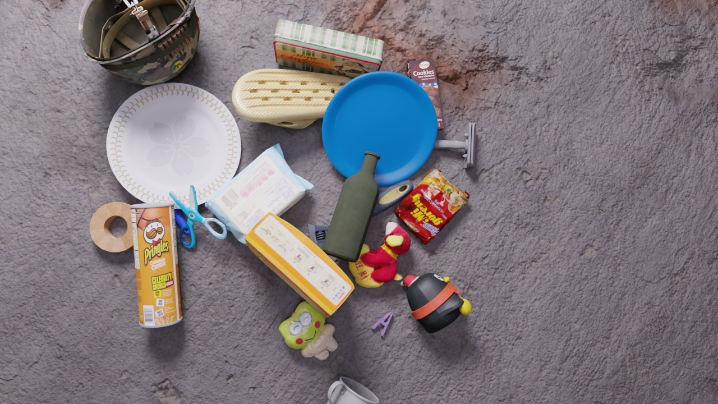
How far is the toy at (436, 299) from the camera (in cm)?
97.5
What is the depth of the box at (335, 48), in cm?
98.4
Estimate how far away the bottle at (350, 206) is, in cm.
96.5
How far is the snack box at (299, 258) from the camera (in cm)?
91.5
